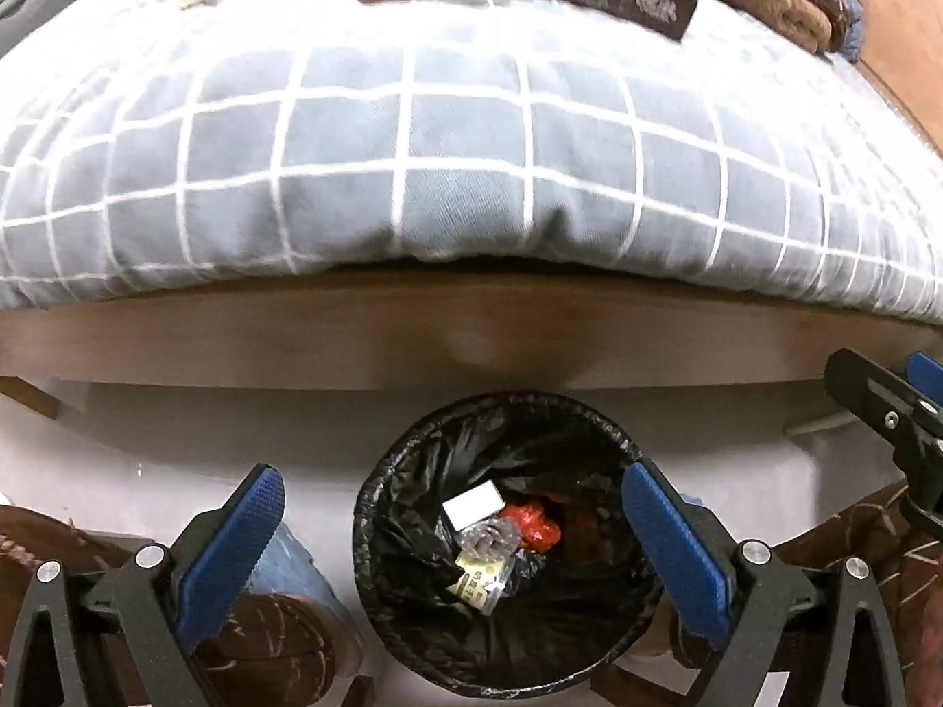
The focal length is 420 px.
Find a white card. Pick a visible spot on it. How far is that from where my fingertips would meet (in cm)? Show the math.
Where the fingertips would meet: pixel (450, 463), depth ~ 13.1 cm
White card: pixel (472, 504), depth ~ 50.9 cm
Ahead = object depth - fingertip depth = 50.9 - 13.1 = 37.8 cm
Right of the fingertips ~ 2.8 cm
Down from the fingertips ~ 15.5 cm
Straight-line distance = sqrt(ahead**2 + right**2 + down**2) = sqrt(37.8**2 + 2.8**2 + 15.5**2) = 41.0 cm
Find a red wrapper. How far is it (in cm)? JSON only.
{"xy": [532, 524], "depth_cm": 50.6}
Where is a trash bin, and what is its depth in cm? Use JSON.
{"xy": [503, 548], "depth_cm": 48.3}
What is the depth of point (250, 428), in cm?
58.7
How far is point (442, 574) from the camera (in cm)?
43.7
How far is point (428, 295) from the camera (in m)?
0.232
